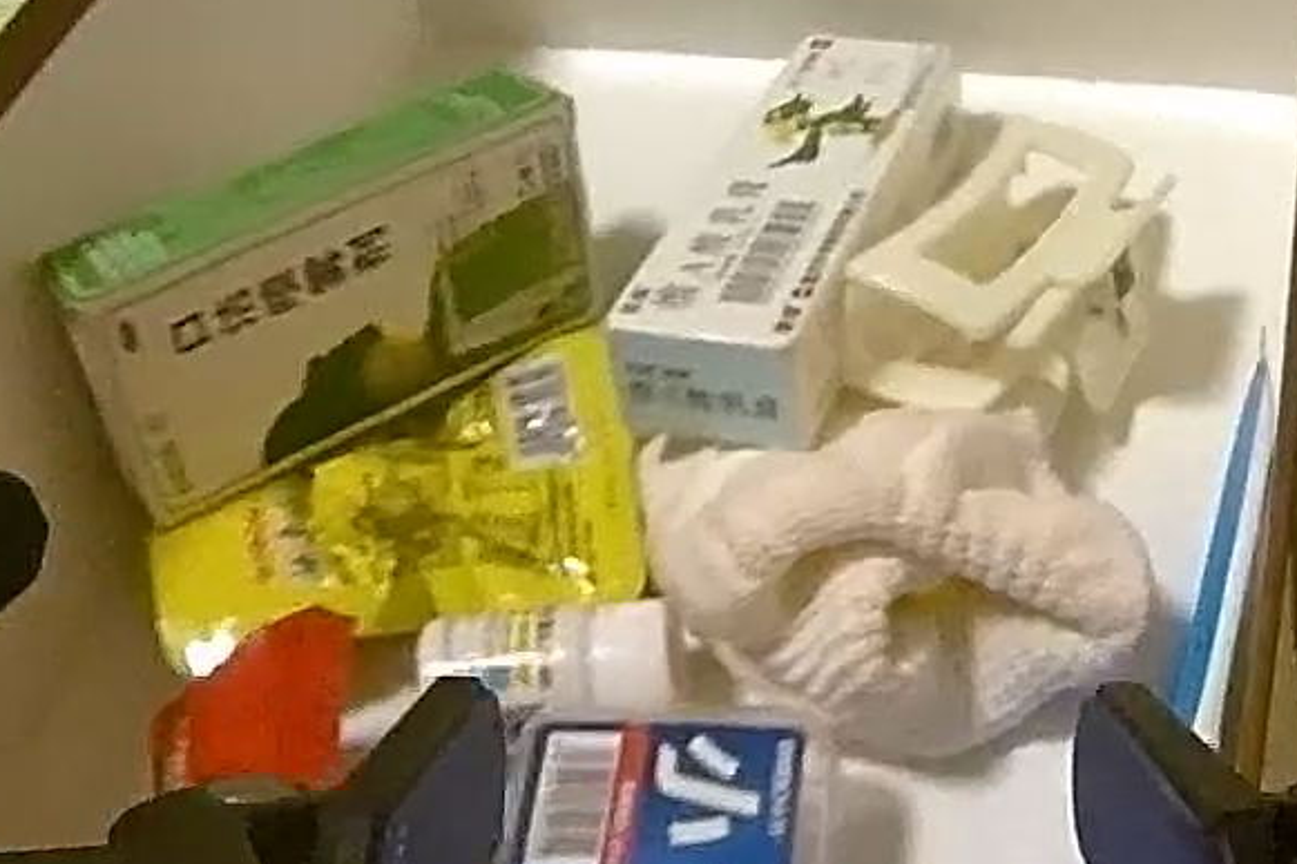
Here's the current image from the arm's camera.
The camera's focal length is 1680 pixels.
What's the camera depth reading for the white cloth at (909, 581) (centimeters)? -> 28.3 cm
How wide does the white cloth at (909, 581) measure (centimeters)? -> 8.2 cm
